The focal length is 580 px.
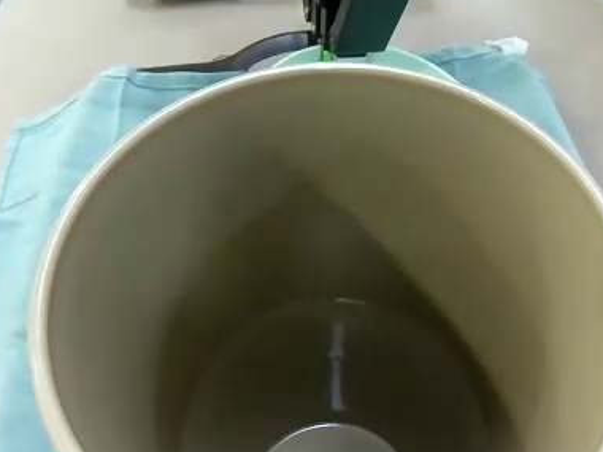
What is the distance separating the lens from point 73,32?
1.465 feet

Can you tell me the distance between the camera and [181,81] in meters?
0.357

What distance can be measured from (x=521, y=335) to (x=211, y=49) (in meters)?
0.349

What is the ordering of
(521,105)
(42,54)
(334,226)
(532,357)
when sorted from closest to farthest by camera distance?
(532,357) < (334,226) < (521,105) < (42,54)

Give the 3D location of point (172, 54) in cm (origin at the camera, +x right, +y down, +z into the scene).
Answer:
(-9.8, -13.0, 41.5)

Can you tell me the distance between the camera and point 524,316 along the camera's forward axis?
12.8 centimetres

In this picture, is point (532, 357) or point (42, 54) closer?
point (532, 357)

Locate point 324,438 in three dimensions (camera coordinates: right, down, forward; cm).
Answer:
(0.8, 7.1, 18.4)

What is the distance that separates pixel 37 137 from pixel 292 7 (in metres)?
0.229

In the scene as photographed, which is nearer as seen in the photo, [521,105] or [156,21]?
[521,105]

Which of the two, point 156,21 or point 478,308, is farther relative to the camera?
point 156,21

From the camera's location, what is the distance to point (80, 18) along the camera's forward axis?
462 mm

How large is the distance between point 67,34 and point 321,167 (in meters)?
0.399

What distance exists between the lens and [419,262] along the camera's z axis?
0.152 metres

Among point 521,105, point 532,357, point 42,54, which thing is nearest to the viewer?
point 532,357

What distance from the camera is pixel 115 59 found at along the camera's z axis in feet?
1.365

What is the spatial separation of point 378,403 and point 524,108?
22.9 cm

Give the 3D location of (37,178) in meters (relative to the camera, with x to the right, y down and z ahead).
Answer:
(-0.167, -0.030, 0.338)

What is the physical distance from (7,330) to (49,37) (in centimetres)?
28.8

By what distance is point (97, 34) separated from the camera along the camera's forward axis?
1.454ft

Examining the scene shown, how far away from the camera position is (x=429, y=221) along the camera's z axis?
14.2cm

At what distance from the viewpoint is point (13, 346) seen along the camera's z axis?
241mm

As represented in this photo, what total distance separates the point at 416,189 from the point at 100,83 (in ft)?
0.905
